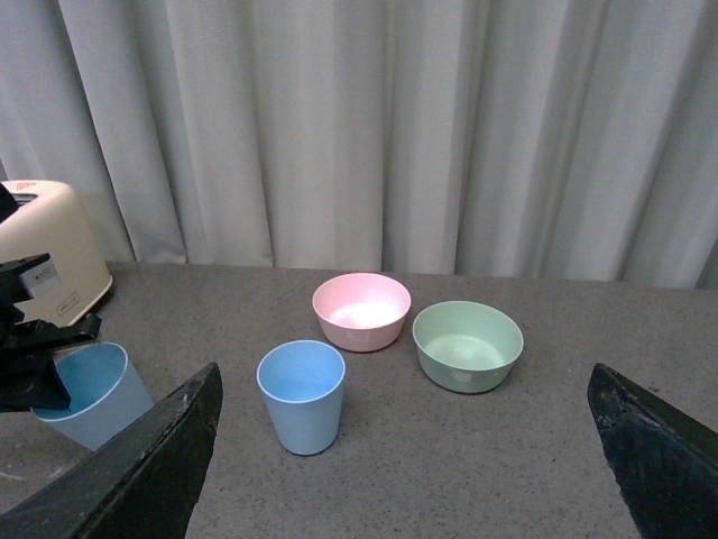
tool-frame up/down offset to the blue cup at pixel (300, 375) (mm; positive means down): 236
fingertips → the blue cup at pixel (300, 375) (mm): 353
